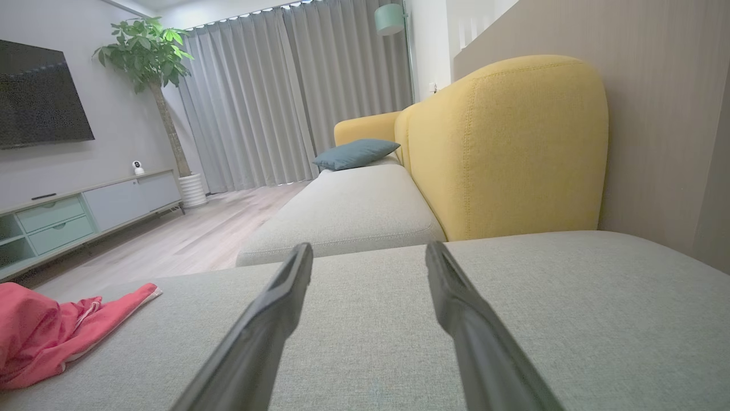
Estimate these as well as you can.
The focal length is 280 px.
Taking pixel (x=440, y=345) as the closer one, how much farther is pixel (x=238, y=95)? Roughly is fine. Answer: 333 centimeters
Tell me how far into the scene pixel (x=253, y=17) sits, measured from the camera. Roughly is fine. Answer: 329 centimeters
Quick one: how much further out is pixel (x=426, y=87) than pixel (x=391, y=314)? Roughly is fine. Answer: 225 centimeters
